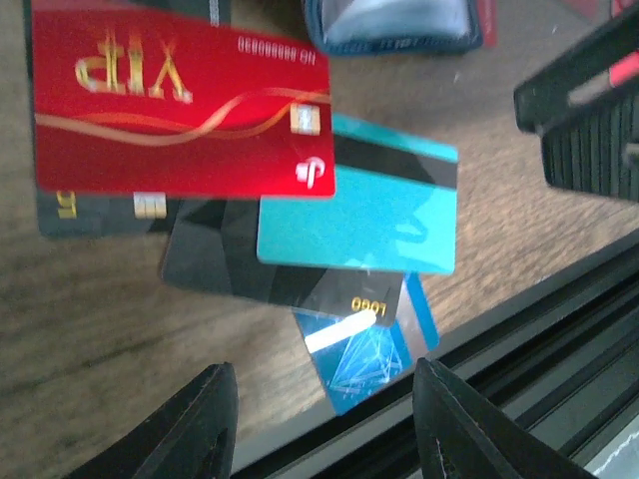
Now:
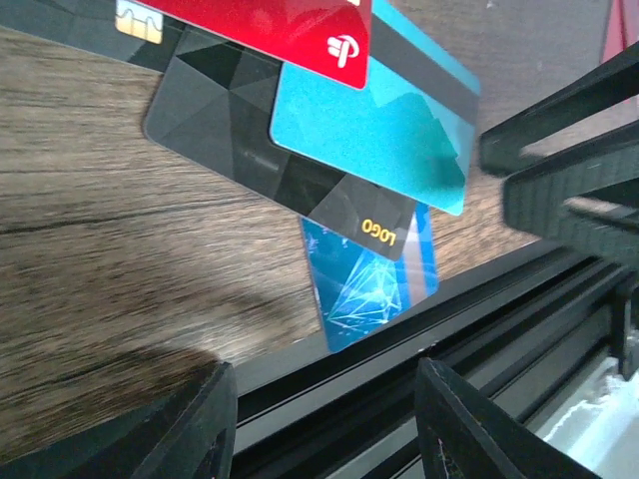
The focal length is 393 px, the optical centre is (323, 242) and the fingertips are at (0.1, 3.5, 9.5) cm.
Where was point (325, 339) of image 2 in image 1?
[331, 404]
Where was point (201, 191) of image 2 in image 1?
[210, 309]
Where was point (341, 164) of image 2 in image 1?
[323, 259]
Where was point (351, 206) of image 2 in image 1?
[339, 290]
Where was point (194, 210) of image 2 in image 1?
[206, 324]
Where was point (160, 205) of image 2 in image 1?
[180, 326]
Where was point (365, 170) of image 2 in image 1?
[347, 258]
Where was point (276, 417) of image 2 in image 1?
[294, 474]
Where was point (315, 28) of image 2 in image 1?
[281, 165]
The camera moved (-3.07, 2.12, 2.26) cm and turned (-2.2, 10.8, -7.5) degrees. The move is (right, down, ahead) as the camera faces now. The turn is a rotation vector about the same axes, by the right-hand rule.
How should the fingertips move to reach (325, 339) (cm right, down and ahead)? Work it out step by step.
In image 1: (331, 404)
Lens distortion: small
Corrected for the turn = (331, 404) rotated by (2.2, -10.8, 7.5) degrees = (236, 384)
Shift in x = 236 - 325 = -89 px
Pixels from centre = 236 - 323 = -87 px
Depth = (focal length * move right - pixels from centre * move ahead) / shift = (393 * (-3.07) - (-87) * 2.26) / (-89) = (-1206.51 - (-196.62)) / (-89) = -1009.89 / (-89) = 11.3 cm
Right of the camera = (x - centre x) * depth / focal length = (325 - 323) * 11.3 / 393 = 0.1 cm
Down from the camera = (y - centre y) * depth / focal length = (339 - 242) * 11.3 / 393 = 2.8 cm
From the fingertips = (right, down, depth) - fingertips = (0.1, 2.8, 11.3) - (0.1, 3.5, 9.5) = (0.0, -0.7, 1.8) cm
Between the fingers? no
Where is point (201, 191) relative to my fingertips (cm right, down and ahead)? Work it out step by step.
In image 1: (210, 309)
Lens distortion: small
Corrected for the turn = (210, 309) rotated by (2.2, -10.8, 7.5) degrees = (118, 277)
Shift in y = 277 - 191 = 86 px
Pixels from centre = 277 - 242 = 35 px
Depth = (focal length * move down - pixels from centre * move ahead) / shift = (393 * 2.12 - 35 * 2.26) / 86 = (833.16 - 79.1) / 86 = 754.06 / 86 = 8.8 cm
Right of the camera = (x - centre x) * depth / focal length = (201 - 323) * 8.8 / 393 = -2.7 cm
Down from the camera = (y - centre y) * depth / focal length = (191 - 242) * 8.8 / 393 = -1.1 cm
From the fingertips = (right, down, depth) - fingertips = (-2.7, -1.1, 8.8) - (0.1, 3.5, 9.5) = (-2.8, -4.6, -0.7) cm
Between the fingers? no
